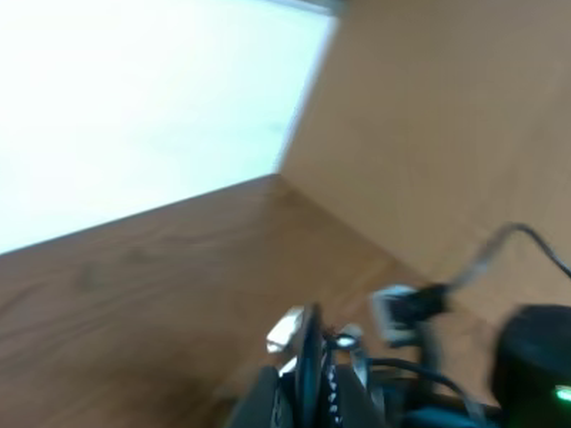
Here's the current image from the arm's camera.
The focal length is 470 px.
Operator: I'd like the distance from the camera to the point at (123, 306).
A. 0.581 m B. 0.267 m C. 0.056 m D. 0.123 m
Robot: A
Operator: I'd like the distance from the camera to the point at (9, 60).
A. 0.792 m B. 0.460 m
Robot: B
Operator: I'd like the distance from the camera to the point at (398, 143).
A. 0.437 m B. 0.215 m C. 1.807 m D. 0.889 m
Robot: D
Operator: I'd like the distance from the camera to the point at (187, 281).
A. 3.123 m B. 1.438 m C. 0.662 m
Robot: C
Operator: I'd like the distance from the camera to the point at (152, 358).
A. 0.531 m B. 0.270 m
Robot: A
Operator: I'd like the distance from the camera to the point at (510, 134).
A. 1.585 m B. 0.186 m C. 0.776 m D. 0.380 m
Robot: C
